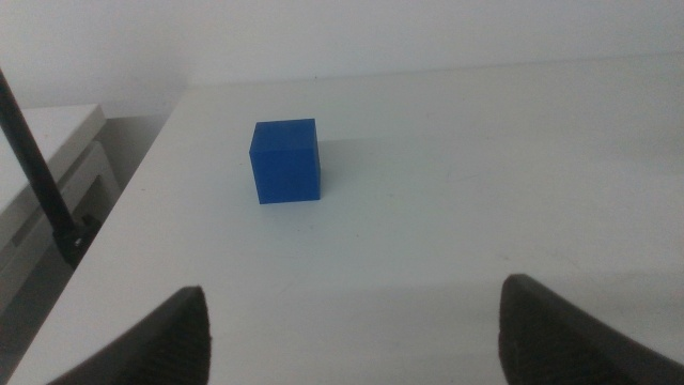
measured fingertip distance to the dark rod	0.377m
measured fingertip distance to the blue cube	0.260m
